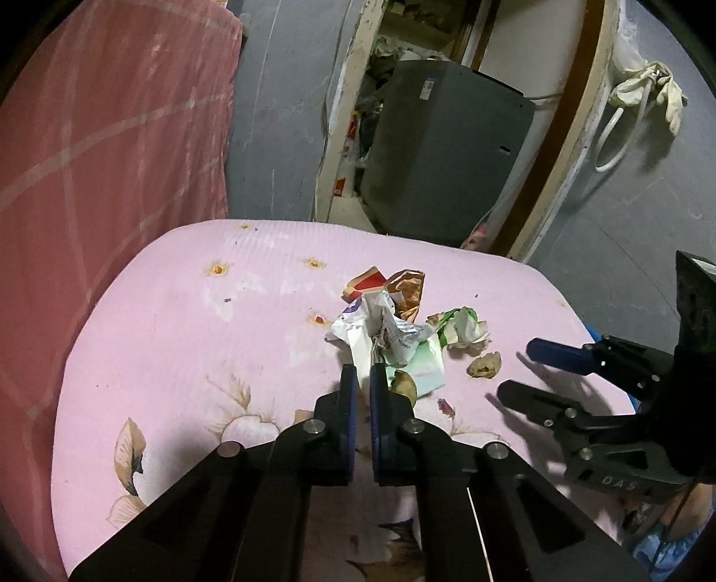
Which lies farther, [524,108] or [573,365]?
[524,108]

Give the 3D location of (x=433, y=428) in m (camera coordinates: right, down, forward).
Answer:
(0.023, 0.040, 0.078)

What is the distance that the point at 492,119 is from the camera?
81.6 centimetres

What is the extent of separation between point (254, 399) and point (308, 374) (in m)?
0.032

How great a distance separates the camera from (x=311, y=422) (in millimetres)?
79

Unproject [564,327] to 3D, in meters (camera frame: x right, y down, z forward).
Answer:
(0.211, 0.026, 0.224)

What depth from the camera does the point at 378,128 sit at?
119.3 cm

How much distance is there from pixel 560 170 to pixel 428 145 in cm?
48.6

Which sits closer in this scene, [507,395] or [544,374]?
[507,395]

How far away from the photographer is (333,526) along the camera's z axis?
80 mm

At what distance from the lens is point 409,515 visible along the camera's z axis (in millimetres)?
87

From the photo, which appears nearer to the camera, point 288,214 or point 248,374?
point 248,374

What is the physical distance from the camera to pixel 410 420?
3.22 inches

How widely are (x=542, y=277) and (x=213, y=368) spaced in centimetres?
36.6

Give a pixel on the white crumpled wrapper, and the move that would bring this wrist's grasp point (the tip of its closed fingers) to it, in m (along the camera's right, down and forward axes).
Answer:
(372, 334), offset (0.007, -0.018, 0.012)

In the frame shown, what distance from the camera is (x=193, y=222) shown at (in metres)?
0.326

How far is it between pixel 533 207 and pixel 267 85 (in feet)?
2.854

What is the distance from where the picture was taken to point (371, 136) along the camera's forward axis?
4.304 feet
